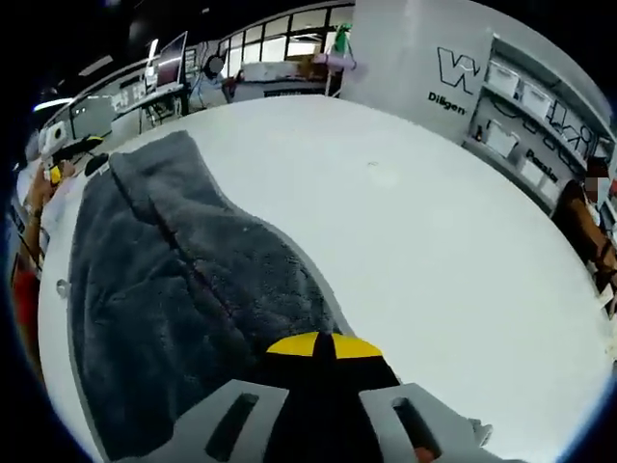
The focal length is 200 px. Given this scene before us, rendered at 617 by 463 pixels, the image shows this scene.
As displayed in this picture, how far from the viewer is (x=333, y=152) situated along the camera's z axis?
1.041 ft

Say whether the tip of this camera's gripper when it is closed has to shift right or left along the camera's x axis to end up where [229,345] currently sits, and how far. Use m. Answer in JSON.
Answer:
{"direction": "left", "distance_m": 0.065}

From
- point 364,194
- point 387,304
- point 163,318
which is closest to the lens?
point 163,318

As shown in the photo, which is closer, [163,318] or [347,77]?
[163,318]

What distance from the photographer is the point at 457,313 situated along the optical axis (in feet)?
0.462

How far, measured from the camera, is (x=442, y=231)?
21.2cm

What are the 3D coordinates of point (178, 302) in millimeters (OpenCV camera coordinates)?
(-99, 43, 114)

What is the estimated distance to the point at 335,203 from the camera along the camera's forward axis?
22.1 cm

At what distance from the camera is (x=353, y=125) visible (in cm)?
46.3

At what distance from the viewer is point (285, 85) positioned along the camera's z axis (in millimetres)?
1793

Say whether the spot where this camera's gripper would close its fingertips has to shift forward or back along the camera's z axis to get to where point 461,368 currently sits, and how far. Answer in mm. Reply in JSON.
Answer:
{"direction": "back", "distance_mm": 21}

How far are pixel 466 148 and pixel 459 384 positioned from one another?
2413 millimetres

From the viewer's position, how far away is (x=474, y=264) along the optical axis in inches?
7.18

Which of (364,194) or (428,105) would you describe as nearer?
(364,194)

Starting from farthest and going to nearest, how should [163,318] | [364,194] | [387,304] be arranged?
[364,194]
[387,304]
[163,318]

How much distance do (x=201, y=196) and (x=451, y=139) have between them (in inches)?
99.55

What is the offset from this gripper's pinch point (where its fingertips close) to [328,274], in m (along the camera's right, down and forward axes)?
(-0.005, -0.030, 0.030)

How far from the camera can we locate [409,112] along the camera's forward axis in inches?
75.92

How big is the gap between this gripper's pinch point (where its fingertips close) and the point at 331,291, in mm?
27

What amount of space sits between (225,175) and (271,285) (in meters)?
0.188

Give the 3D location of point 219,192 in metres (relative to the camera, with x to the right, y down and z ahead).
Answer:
(-0.118, -0.057, 0.213)

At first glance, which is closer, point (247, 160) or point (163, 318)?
point (163, 318)

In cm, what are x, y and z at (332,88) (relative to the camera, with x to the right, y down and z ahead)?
(15.6, -201.2, 212.5)

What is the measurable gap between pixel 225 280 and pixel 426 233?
0.664 ft

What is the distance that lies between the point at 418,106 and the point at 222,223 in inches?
102.29

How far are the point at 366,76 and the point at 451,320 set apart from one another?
2.783m

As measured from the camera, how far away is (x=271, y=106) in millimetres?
576
